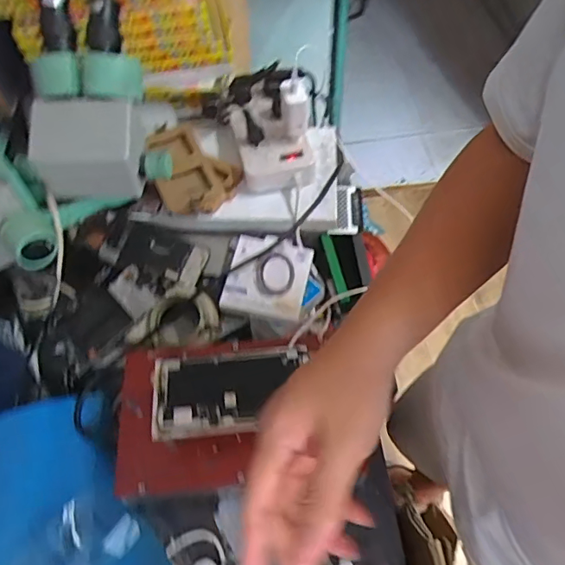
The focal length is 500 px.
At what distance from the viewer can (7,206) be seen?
53.3 centimetres

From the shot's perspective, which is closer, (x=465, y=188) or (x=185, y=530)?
(x=465, y=188)

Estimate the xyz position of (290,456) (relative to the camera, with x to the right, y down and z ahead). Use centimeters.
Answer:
(0.5, 10.6, 30.3)

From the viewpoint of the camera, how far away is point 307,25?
1245mm

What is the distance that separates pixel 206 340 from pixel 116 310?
0.453ft

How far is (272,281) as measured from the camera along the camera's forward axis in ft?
2.15

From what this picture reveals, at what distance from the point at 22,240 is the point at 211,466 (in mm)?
310

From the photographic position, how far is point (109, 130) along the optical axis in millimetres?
543

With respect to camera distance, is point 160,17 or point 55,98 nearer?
point 55,98

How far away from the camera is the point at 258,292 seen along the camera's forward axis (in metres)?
0.65

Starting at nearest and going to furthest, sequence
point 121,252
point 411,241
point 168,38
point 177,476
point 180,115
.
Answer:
point 411,241
point 177,476
point 121,252
point 168,38
point 180,115

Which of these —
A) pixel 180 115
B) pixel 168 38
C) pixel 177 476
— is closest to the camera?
pixel 177 476

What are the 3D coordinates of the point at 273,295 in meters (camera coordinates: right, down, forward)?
(-0.012, 0.016, 0.643)

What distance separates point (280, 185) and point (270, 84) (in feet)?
0.56

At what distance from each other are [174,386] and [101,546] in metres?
0.19

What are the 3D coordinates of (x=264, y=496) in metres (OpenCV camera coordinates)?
(-0.011, 0.131, 0.305)

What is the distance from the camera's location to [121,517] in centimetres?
54.7

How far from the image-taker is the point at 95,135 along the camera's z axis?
1.780 feet

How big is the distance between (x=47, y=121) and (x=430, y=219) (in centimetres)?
41.8

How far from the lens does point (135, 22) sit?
0.73 metres

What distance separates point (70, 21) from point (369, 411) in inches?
21.00

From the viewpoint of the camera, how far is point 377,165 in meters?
2.10

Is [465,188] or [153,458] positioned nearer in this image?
[465,188]
